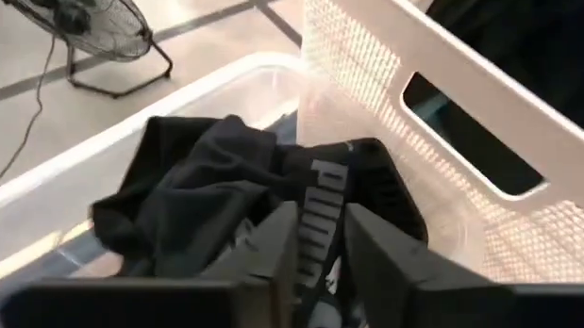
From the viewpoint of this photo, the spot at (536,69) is 26.0 centimetres away.
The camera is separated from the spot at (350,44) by 19.1 centimetres.
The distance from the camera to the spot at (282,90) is 23.6 centimetres.
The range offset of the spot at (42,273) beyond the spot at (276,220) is 16.1 centimetres.
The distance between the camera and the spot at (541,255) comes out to 16.0 centimetres.
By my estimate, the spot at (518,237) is 16.5 centimetres from the camera.
